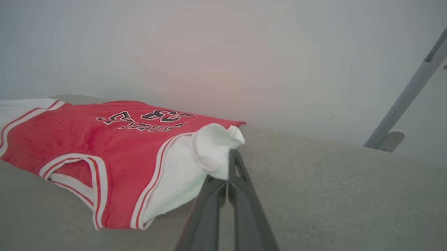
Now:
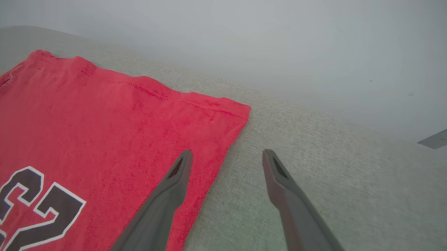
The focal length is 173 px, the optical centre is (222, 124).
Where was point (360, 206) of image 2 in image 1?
[290, 173]
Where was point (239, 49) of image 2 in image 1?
[213, 98]
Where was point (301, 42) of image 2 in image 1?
[250, 89]
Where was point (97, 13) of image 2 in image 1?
[114, 84]
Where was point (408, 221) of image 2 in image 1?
[325, 179]
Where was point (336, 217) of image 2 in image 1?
[274, 179]
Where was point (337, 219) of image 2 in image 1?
[275, 180]
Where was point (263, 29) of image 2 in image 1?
[225, 84]
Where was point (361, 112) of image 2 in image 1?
[306, 131]
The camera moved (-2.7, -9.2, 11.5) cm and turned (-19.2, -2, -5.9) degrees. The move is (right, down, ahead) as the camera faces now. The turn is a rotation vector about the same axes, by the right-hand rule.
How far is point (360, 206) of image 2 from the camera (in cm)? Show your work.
Same point in image 1: (290, 173)
Lens distortion: small
Corrected for the turn = (290, 173) rotated by (19.2, 2, 5.9) degrees = (292, 121)
Shift in y = 121 - 206 = -85 px
Pixels from centre = 121 - 124 = -3 px
Depth = (focal length * move down - pixels from centre * move ahead) / shift = (173 * (-9.2) - (-3) * 11.5) / (-85) = (-1591.6 - (-34.5)) / (-85) = -1557.1 / (-85) = 18.3 cm
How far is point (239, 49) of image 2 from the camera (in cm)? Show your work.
Same point in image 1: (213, 98)
Lens distortion: small
Corrected for the turn = (213, 98) rotated by (19.2, 2, 5.9) degrees = (225, 33)
Shift in y = 33 - 49 = -16 px
Pixels from centre = 33 - 124 = -91 px
Depth = (focal length * move down - pixels from centre * move ahead) / shift = (173 * (-9.2) - (-91) * 11.5) / (-16) = (-1591.6 - (-1046.5)) / (-16) = -545.1 / (-16) = 34.1 cm
